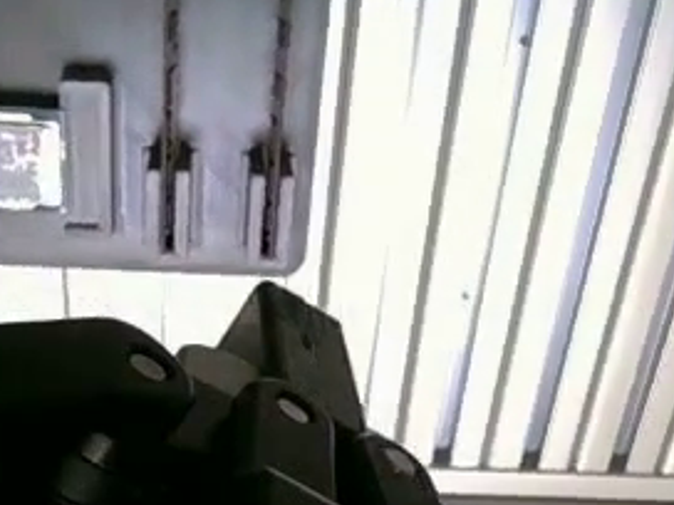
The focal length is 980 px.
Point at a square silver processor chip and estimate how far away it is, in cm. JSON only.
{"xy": [11, 147], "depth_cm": 33.8}
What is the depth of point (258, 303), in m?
0.154
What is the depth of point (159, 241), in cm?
34.6
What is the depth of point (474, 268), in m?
0.384
